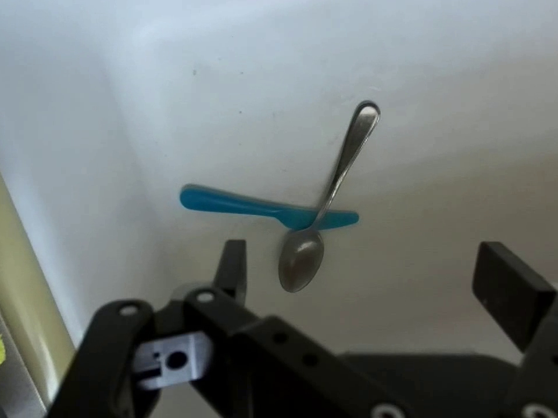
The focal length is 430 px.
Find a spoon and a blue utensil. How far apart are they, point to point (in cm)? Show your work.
Spoon: at (301, 254), depth ≈ 42.3 cm
Blue utensil: at (203, 199), depth ≈ 40.1 cm
Difference in the image plane ≈ 10.8 cm
Depth difference = 42.3 − 40.1 = 2.2 cm
Straight-line distance = √(difference in the image plane² + depth difference²) = √(10.8² + 2.2²) = 11.0 cm
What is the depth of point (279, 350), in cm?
8.7
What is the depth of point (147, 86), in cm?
37.3
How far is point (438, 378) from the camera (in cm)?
8.8
